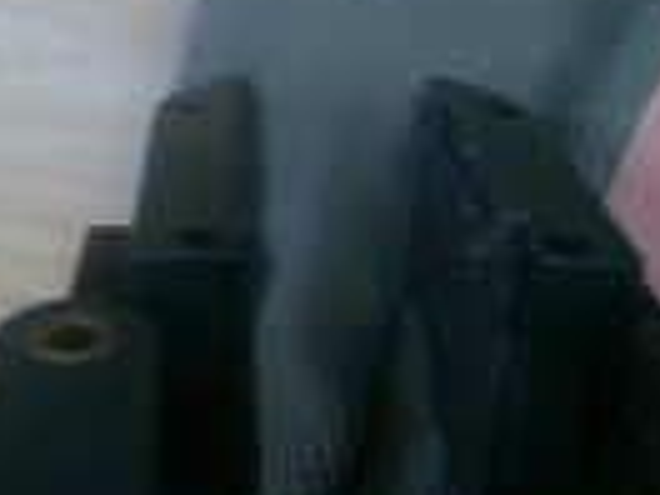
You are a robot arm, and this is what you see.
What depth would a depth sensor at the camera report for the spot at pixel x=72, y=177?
0.162 m

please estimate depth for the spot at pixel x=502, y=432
0.081 m

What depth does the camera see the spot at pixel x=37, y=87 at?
0.167 m

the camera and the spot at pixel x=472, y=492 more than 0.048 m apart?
yes

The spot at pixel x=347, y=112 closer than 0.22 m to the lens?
yes

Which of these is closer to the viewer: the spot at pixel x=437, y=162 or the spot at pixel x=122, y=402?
the spot at pixel x=122, y=402

